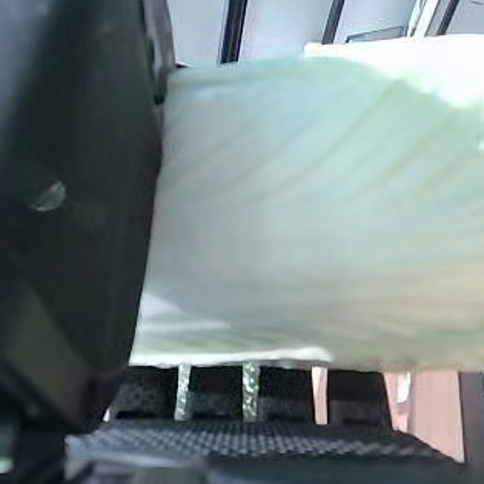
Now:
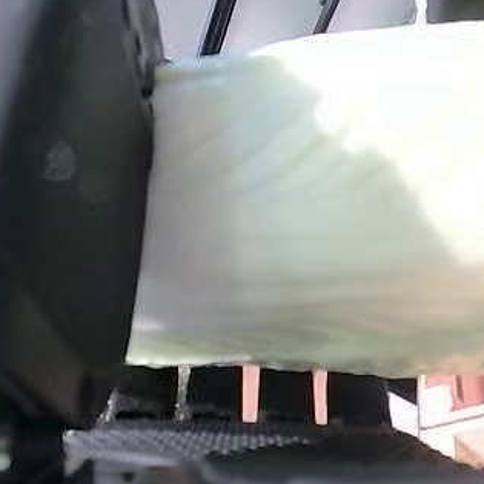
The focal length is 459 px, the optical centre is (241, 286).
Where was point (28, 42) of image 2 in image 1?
moved
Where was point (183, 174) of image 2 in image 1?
moved
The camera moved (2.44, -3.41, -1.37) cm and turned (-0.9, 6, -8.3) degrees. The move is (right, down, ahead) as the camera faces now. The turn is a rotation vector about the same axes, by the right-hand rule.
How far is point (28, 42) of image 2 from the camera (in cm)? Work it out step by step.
In image 1: it moved, so can't triangulate
Depth ~ 5.2 cm
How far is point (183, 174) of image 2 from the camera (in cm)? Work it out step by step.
In image 1: it moved, so can't triangulate
Depth ~ 8.5 cm
